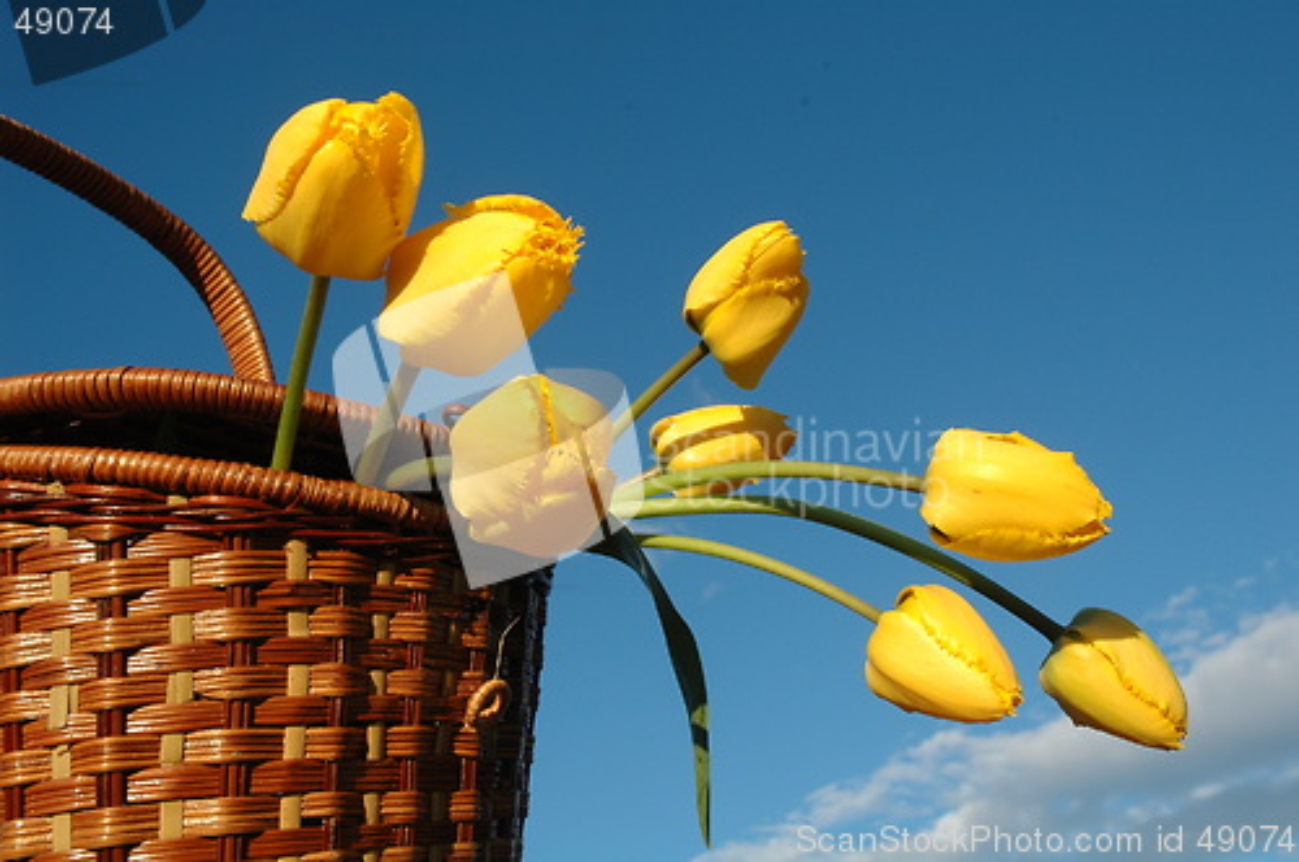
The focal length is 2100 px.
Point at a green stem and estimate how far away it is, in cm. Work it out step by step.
Position in the image: (858, 530)
Endpoints: (614, 510), (1061, 629)
Apparent span = √((1061 − 614)² + (629 − 510)²) = 463 px
Physical span ≈ 15.2 cm
Distance = focal length × physical span / apparent span = 2100 × 15.2 / 463 = 68.9 cm
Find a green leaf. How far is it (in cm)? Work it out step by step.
Position in the image: (679, 663)
Endpoints: (624, 528), (710, 845)
Apparent span = √((710 − 624)² + (845 − 528)²) = 328 px
Physical span ≈ 10.8 cm
Distance = focal length × physical span / apparent span = 2100 × 10.8 / 328 = 69.1 cm
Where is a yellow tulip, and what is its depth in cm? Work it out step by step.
Position in the image: (479, 284)
Endpoints: (396, 341), (565, 219)
Apparent span = √((565 − 396)² + (341 − 219)²) = 208 px
Physical span ≈ 6.3 cm
Distance = focal length × physical span / apparent span = 2100 × 6.3 / 208 = 63.6 cm
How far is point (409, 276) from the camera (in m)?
0.64
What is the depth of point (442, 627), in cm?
67.6
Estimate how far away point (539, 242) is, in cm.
63.3
